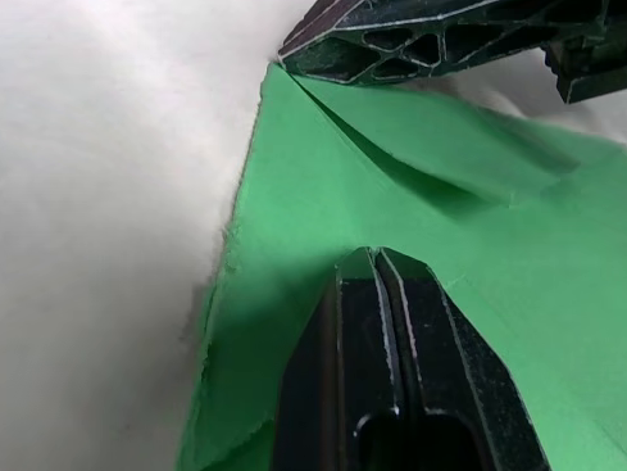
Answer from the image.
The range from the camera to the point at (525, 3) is 10.2 cm.
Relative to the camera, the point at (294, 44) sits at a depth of 11.5 cm.
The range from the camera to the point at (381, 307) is 7.1 cm.
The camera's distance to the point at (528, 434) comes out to 5.7 cm.
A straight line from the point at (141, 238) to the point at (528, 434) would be 7.0 cm long.
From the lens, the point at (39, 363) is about 8.0 cm away.
